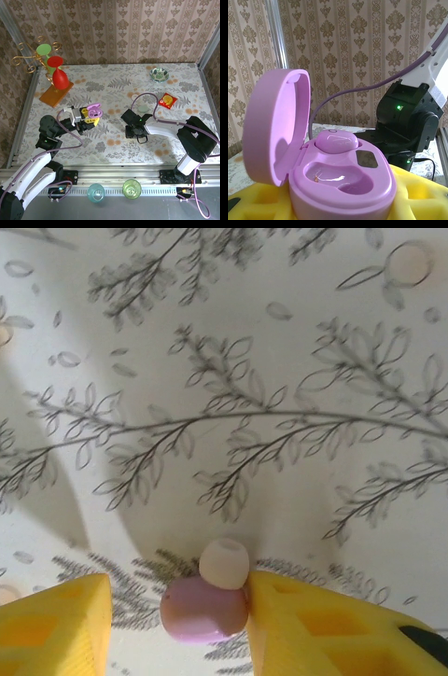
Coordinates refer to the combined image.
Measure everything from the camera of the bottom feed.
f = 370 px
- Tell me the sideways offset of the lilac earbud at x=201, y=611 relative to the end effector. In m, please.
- For the fingers to line up with the lilac earbud at x=201, y=611, the hand should shift 0.005 m to the right.
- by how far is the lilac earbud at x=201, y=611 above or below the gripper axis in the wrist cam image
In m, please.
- According to the wrist camera, the lilac earbud at x=201, y=611 sits relative to the claw's center line at 0.001 m down.
